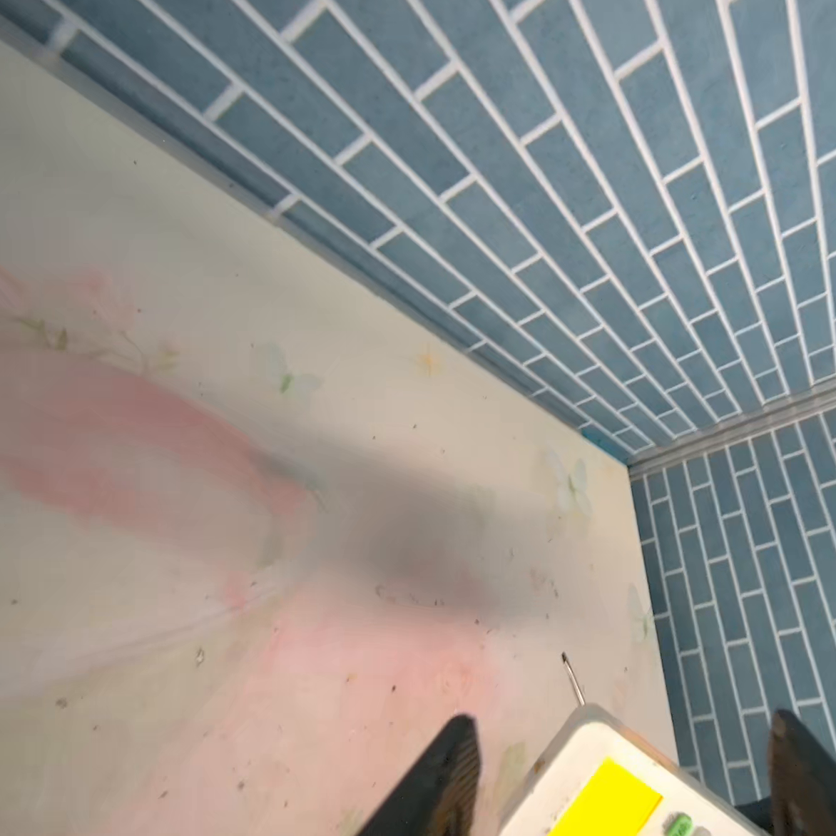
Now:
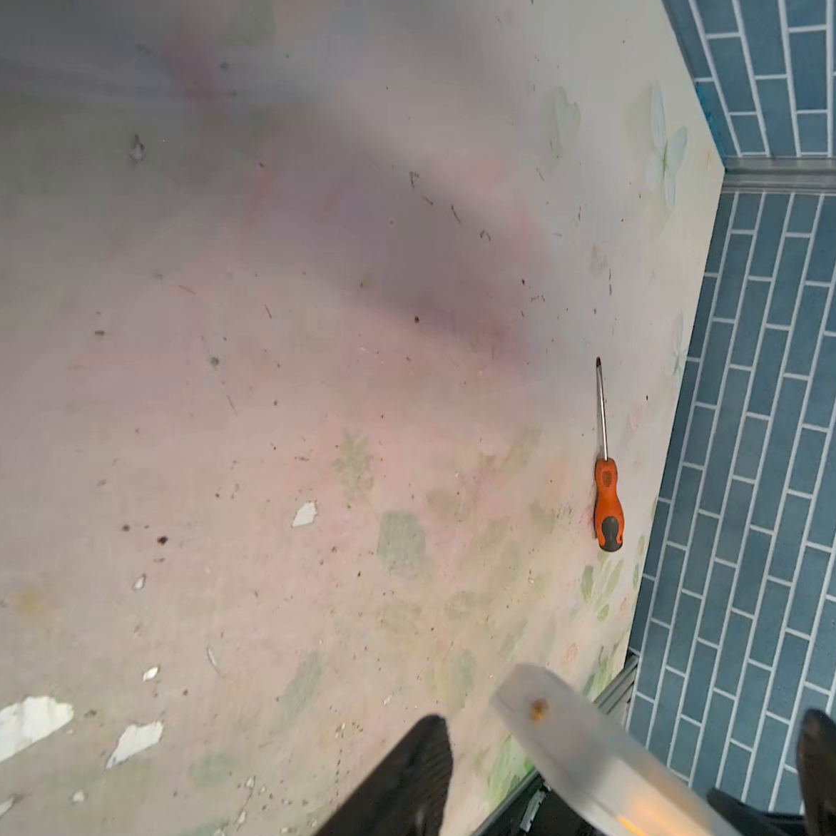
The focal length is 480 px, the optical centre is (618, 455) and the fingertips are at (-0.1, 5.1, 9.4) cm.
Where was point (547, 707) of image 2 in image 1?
out of view
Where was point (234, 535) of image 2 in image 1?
out of view
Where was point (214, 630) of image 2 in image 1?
out of view
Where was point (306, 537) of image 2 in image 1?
out of view
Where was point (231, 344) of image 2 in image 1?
[253, 766]
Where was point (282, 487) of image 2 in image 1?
out of view
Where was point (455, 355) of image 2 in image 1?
[430, 704]
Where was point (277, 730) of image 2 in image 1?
out of view
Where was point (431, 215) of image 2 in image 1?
[394, 608]
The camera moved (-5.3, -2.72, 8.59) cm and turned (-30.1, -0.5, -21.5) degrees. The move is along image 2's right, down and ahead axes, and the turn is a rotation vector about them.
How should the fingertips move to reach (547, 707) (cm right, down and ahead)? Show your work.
In image 1: out of view, so can't triangulate
Estimated depth ≈ 11.7 cm
Right of the camera ≈ -1.7 cm
Down from the camera ≈ 5.7 cm
From the fingertips = (right, down, depth) − fingertips = (-1.7, 5.7, 11.7) − (-0.1, 5.1, 9.4) = (-1.6, 0.6, 2.3) cm
Would the fingertips close on that exact spot? no
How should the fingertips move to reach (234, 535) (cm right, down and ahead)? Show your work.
In image 1: out of view, so can't triangulate
Estimated depth ≈ 19.9 cm
Right of the camera ≈ -15.9 cm
Down from the camera ≈ 3.0 cm
From the fingertips = (right, down, depth) − fingertips = (-15.9, 3.0, 19.9) − (-0.1, 5.1, 9.4) = (-15.8, -2.1, 10.5) cm
Would the fingertips close on that exact spot? no
